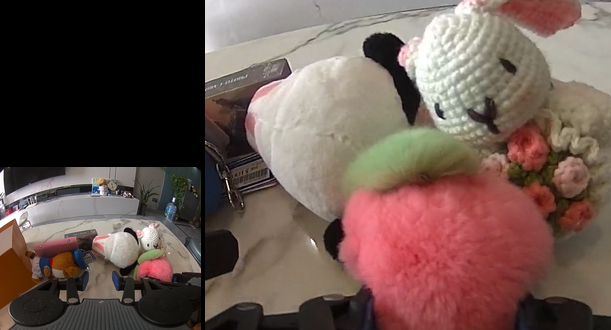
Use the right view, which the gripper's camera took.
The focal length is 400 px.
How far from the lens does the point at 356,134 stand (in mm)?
173

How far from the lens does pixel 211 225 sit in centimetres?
23.9

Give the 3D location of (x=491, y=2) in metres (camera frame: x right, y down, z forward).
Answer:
(0.033, -0.067, 0.152)

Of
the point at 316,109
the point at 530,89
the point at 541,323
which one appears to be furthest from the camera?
the point at 316,109

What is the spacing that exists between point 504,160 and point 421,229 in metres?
0.065

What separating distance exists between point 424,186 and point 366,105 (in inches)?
2.94

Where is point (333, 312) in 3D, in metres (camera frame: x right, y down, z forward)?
(-0.019, 0.037, 0.095)

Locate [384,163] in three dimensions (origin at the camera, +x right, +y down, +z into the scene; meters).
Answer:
(-0.007, 0.000, 0.123)

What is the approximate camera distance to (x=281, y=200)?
24.4 centimetres

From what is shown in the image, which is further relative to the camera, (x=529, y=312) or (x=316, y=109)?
(x=316, y=109)

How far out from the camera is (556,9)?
0.172 m

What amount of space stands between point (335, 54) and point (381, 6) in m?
1.119

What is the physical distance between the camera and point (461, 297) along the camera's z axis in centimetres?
9.5

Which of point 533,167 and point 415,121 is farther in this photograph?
point 415,121

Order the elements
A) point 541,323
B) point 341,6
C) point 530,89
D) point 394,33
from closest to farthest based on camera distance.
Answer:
point 541,323 < point 530,89 < point 394,33 < point 341,6

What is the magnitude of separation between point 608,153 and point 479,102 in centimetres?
12.2

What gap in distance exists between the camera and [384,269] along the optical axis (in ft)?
0.344

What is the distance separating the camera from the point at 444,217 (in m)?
0.105

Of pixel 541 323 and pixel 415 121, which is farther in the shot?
pixel 415 121

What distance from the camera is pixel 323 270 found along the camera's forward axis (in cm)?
20.2

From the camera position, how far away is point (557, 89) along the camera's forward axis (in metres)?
0.158

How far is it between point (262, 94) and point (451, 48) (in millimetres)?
119

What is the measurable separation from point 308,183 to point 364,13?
4.469ft
